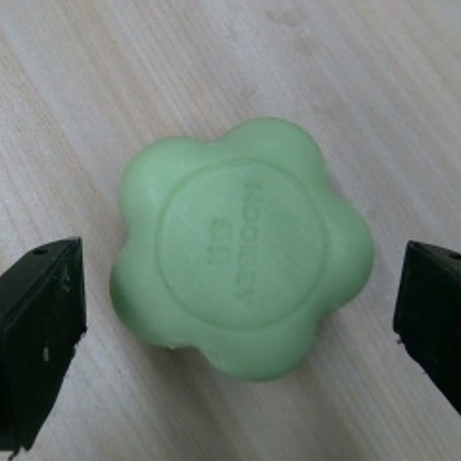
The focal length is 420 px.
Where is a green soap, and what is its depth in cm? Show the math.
Position in the image: (246, 256)
Endpoints: (148, 341), (316, 144)
Span in the image = sqrt((316 - 148)^2 + (341 - 144)^2) = 259 px
True span: about 6.2 cm
Depth = focal length * true span / span in the image = 420 * 6.2 / 259 = 10.1 cm
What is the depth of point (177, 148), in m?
0.099
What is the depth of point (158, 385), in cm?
12.7
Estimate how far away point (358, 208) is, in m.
0.130
